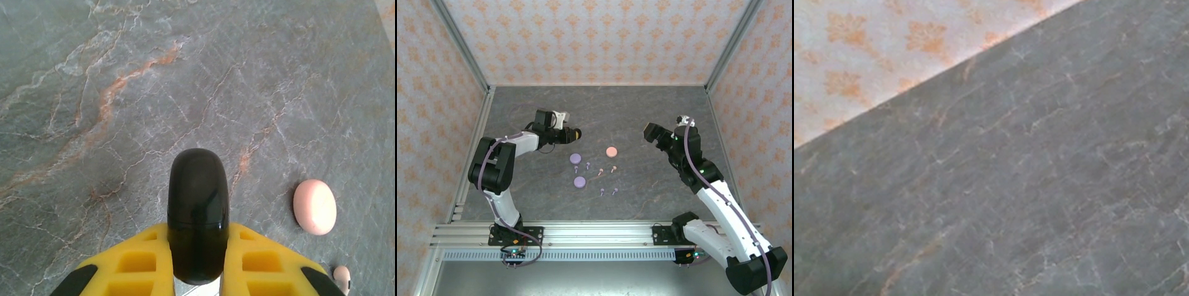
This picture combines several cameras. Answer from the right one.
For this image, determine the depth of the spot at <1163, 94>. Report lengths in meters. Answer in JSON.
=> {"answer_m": 0.420}
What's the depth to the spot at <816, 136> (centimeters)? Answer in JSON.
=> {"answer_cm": 75.7}
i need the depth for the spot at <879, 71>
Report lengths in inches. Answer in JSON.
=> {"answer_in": 26.7}
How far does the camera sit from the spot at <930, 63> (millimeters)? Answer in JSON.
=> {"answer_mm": 666}
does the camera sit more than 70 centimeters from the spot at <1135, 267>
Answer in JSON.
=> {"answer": false}
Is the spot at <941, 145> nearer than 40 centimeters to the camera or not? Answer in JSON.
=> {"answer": false}
